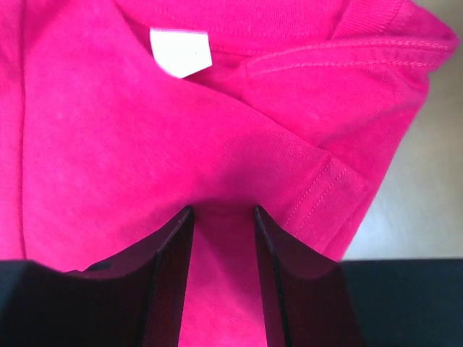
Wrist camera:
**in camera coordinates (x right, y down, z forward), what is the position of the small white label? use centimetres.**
-2.5, -5.8, 13.4

